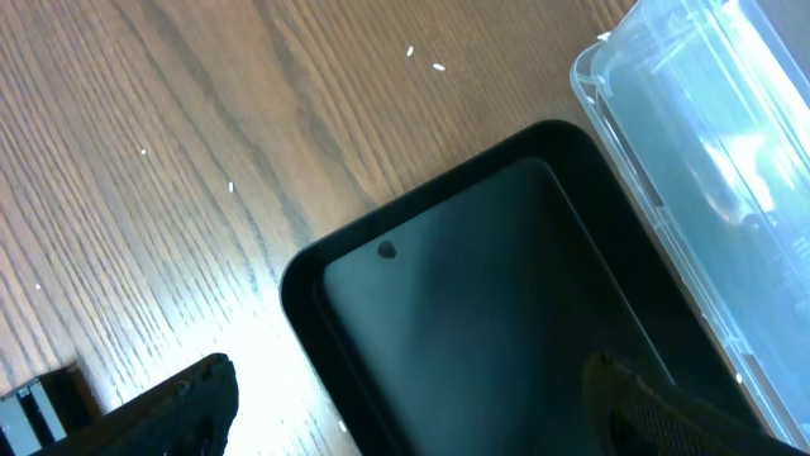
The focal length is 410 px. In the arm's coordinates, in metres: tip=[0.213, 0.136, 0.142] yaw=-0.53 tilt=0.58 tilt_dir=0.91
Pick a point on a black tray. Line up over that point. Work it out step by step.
Black tray: pixel (496, 278)
Spot straight below the gripper: (384, 314)
Error right in the picture ≈ 0.069 m
Error up in the picture ≈ 0.022 m
Picture right, in the arm's axes = (cos(yaw), sin(yaw)) = (cos(-0.53), sin(-0.53)) = (0.863, -0.506)
Picture up, in the arm's axes = (-sin(yaw), cos(yaw)) = (0.506, 0.863)
Move = error right × picture right + error up × picture up = 0.069 × (0.863, -0.506) + 0.022 × (0.506, 0.863) = (0.071, -0.016) m
New position = tip + move = (0.213, 0.136) + (0.071, -0.016) = (0.284, 0.120) m
Distance to move = √(0.071² + (-0.016)²) = 0.073 m
Lined up before moving (within 0.02 m)? 0.073 ≥ 0.02, so no
